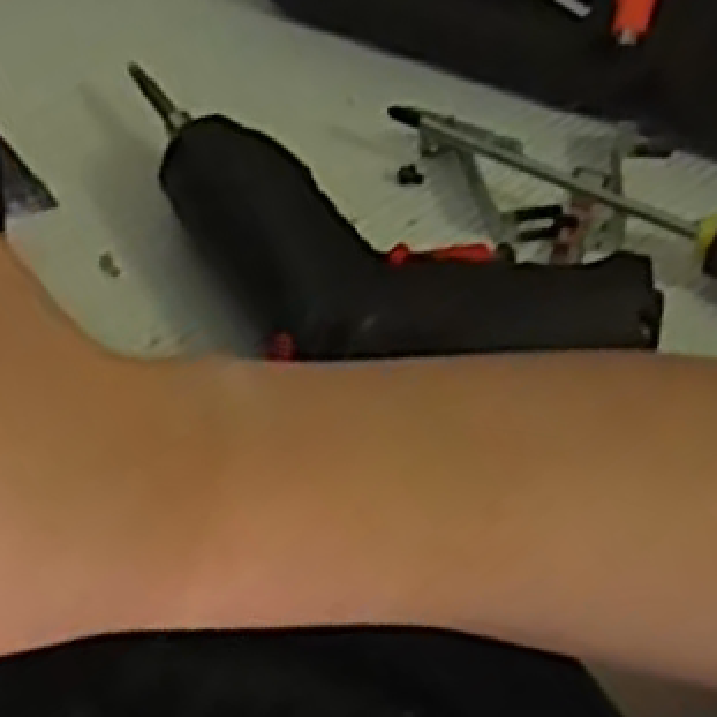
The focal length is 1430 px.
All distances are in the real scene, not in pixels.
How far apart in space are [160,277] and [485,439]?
8.58 inches

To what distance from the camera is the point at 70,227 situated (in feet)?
1.634

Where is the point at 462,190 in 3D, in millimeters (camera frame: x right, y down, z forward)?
(37, -61, 513)

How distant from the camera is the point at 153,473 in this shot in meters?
0.255

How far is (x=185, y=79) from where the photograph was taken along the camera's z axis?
555 mm

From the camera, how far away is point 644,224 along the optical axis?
0.486m

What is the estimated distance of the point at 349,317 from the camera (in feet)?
1.378

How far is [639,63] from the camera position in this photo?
53.2 cm

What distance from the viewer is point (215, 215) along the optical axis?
46.2 centimetres

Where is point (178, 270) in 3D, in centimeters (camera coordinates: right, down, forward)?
(-5.9, -2.9, 48.1)

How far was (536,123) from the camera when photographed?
53.9 cm

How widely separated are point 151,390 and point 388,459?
46 millimetres

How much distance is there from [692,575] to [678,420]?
0.033m

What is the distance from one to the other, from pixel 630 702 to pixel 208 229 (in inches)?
8.19

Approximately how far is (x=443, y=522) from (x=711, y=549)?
6.2 cm

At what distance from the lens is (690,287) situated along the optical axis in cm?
48.4

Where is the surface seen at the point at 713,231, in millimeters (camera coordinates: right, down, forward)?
(119, -43, 471)
